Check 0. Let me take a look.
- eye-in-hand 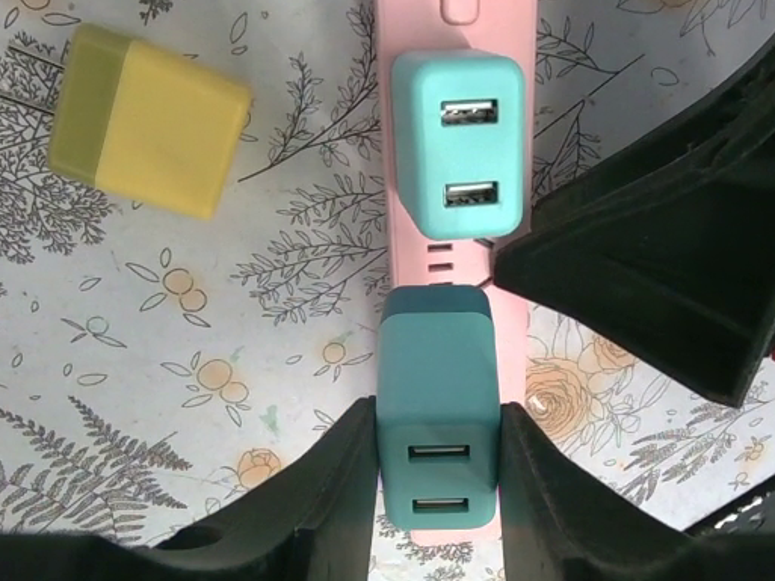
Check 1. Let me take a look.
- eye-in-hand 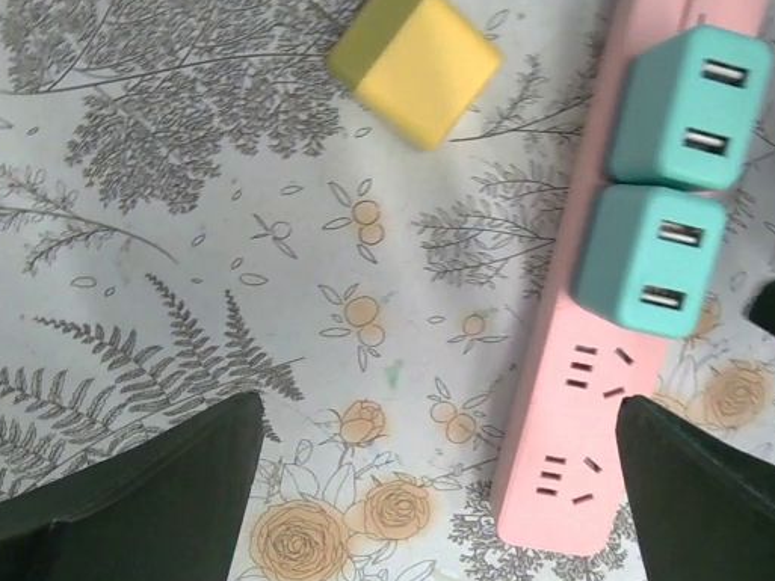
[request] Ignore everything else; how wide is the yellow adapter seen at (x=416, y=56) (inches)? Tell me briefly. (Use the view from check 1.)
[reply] It measures about 1.7 inches.
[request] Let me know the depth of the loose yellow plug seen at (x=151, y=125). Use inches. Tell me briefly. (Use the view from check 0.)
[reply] Approximately 6.8 inches.
